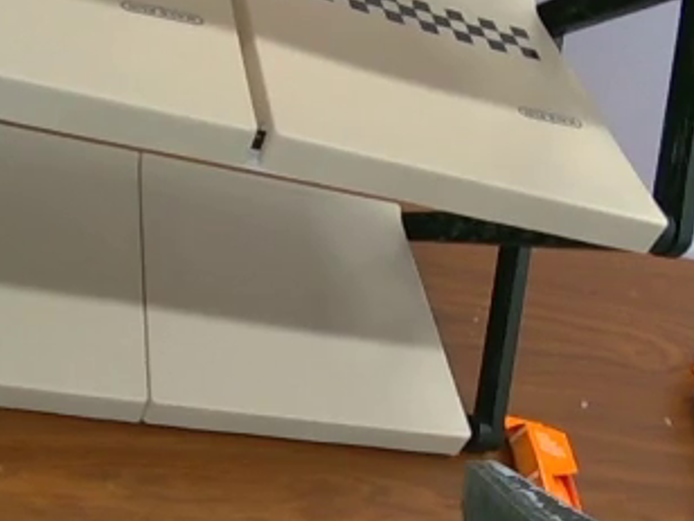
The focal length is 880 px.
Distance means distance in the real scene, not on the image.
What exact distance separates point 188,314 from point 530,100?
255 mm

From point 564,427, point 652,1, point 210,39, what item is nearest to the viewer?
point 210,39

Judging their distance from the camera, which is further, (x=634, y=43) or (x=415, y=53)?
(x=634, y=43)

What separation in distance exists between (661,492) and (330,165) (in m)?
0.440

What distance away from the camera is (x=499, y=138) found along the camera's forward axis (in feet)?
1.605

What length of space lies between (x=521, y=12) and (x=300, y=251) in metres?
0.230

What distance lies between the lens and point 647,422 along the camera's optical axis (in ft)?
2.474

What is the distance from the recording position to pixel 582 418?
72.3cm

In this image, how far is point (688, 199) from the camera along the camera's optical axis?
1.678ft

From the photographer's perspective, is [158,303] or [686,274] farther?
[686,274]

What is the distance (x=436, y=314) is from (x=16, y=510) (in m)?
0.388

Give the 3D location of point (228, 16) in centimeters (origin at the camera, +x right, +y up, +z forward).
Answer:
(-6.2, 12.6, 46.4)

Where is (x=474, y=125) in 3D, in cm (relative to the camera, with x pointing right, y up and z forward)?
(6.7, 7.2, 49.0)

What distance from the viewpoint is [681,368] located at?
2.735ft

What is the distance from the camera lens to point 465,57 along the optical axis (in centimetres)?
55.5

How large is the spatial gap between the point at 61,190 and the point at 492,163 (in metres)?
0.319

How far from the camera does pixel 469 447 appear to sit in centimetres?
64.1

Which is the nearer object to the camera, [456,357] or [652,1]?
[652,1]

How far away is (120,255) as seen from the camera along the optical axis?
59.9 centimetres

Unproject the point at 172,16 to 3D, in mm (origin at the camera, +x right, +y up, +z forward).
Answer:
(-88, 121, 443)

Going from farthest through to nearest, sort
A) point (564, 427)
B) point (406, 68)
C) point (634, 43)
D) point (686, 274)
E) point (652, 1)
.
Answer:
point (686, 274) → point (634, 43) → point (564, 427) → point (652, 1) → point (406, 68)

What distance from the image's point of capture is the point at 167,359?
1.807ft

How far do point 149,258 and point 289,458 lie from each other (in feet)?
0.560
